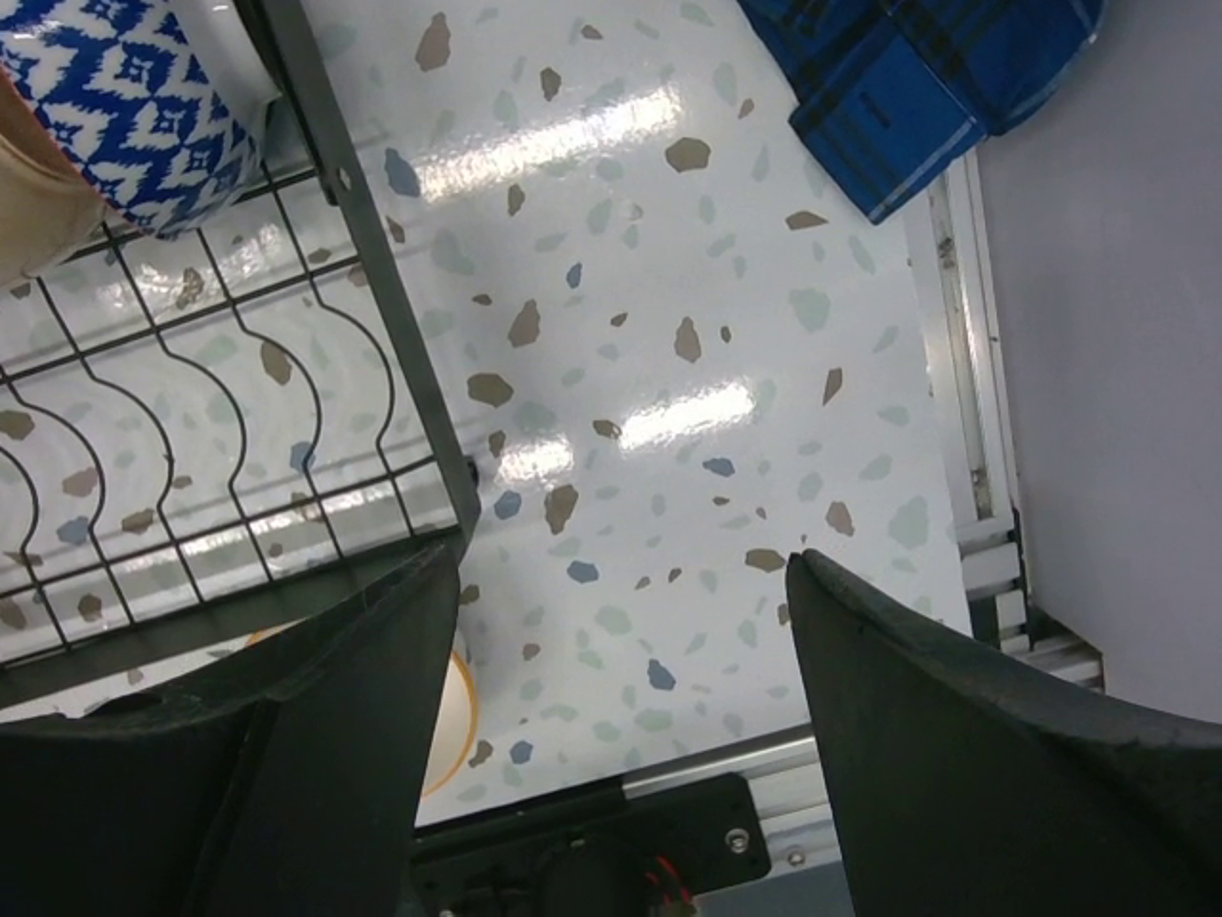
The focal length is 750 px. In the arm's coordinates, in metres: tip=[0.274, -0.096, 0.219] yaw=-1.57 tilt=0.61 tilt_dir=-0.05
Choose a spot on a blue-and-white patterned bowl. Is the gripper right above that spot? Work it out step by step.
Blue-and-white patterned bowl: pixel (115, 98)
Going straight down, the gripper lands at: (606, 389)
Error right in the picture: about -0.139 m
Error up in the picture: about 0.102 m
Picture right, in the arm's axes = (cos(yaw), sin(yaw)) = (cos(-1.57), sin(-1.57)) = (0.001, -1.000)
Picture up, in the arm's axes = (-sin(yaw), cos(yaw)) = (1.000, 0.001)
Move = error right * picture right + error up * picture up = -0.139 * (0.001, -1.000) + 0.102 * (1.000, 0.001) = (0.102, 0.139) m
Target = tip + move = (0.274, -0.096) + (0.102, 0.139) = (0.376, 0.043) m
Distance to move = sqrt(0.102^2 + 0.139^2) = 0.172 m
Lined up (within 0.02 m)? 0.172 >= 0.02, so no
